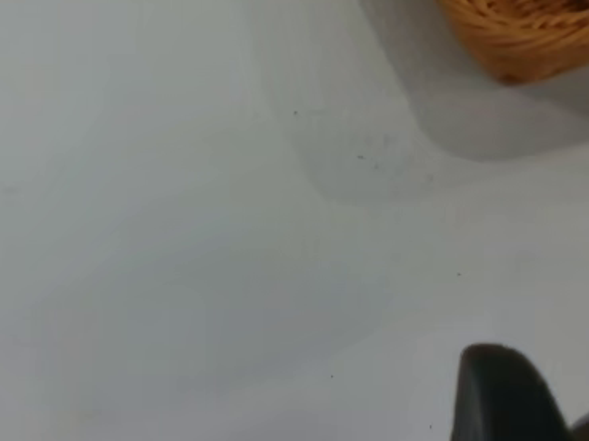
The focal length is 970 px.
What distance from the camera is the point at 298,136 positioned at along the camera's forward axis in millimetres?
491

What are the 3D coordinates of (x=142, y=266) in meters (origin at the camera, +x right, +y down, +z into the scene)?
(-0.073, 0.022, 0.467)

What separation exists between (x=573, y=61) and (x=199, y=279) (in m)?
0.199

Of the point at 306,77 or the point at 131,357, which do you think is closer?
the point at 131,357

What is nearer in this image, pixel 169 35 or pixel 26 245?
pixel 26 245

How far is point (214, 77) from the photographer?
0.511m

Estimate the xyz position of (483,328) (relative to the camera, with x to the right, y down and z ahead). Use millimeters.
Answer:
(83, 48, 440)

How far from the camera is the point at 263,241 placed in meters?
0.468

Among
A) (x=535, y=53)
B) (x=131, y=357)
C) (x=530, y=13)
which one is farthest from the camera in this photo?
(x=530, y=13)

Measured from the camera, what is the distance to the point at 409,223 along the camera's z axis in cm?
46.5

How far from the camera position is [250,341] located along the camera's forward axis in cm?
44.6

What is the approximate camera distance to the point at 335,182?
47.8 centimetres

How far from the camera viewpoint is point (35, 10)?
0.541 metres

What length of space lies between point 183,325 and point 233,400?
0.043m

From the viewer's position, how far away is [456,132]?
1.589 ft

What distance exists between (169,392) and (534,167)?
0.201 metres

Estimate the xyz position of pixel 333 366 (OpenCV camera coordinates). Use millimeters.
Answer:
(17, 65, 438)

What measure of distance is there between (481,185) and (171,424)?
18.3 cm

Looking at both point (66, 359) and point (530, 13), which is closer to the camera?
point (66, 359)

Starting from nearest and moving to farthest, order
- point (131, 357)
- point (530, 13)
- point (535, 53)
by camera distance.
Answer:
point (535, 53) < point (131, 357) < point (530, 13)

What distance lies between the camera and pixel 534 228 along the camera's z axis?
0.459m

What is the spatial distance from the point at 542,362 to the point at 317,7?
22.1 cm

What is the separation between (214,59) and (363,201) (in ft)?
0.383
